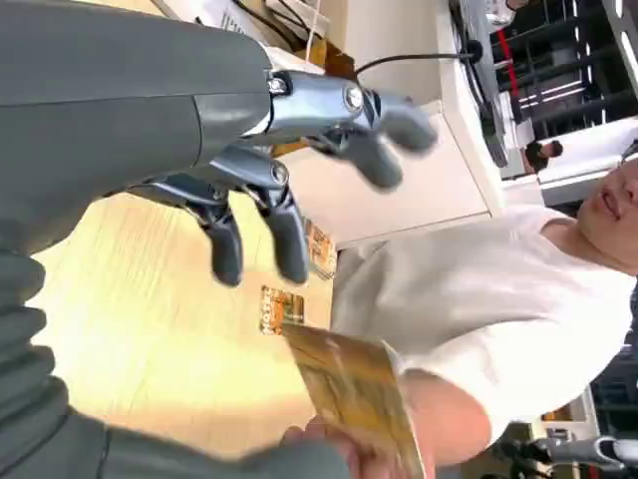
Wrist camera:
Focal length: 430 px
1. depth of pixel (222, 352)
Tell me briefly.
Its depth is about 414mm.
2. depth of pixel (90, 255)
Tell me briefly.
Its depth is about 320mm.
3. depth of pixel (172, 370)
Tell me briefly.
Its depth is about 362mm.
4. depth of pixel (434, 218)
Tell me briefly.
Its depth is about 543mm.
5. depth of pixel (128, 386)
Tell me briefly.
Its depth is about 325mm.
